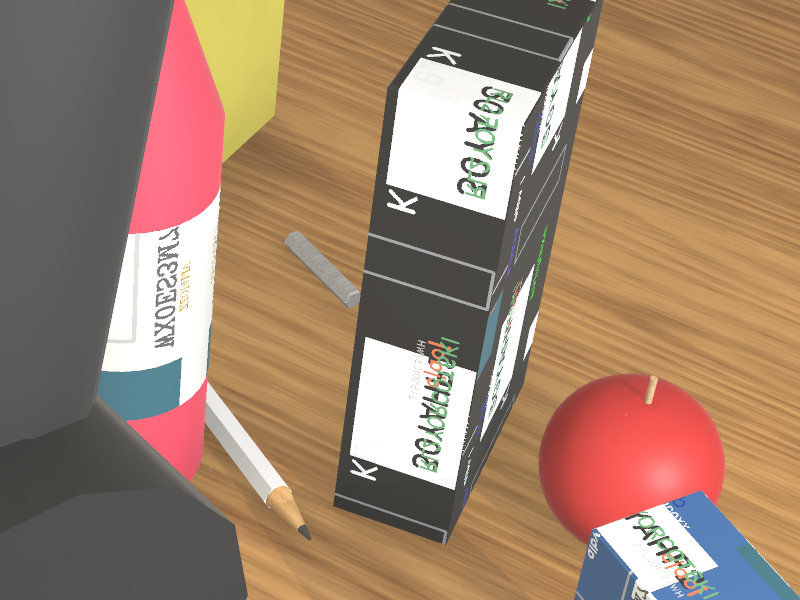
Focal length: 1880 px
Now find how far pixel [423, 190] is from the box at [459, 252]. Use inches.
0.9 inches
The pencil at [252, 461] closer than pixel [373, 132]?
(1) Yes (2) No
(1) Yes
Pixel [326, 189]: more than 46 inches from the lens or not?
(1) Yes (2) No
(2) No
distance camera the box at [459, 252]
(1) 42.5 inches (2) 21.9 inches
(2) 21.9 inches
